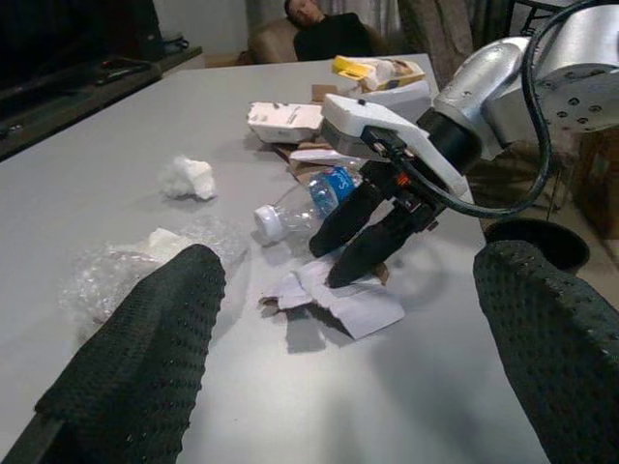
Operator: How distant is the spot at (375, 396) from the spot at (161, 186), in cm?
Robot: 34.1 centimetres
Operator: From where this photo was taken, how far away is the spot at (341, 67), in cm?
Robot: 66.6 centimetres
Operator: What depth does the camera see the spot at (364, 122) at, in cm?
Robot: 21.7 centimetres
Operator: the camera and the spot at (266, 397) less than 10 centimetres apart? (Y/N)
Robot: N
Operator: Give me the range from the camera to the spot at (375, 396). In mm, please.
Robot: 226 millimetres
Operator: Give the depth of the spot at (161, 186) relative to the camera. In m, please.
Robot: 0.452 metres
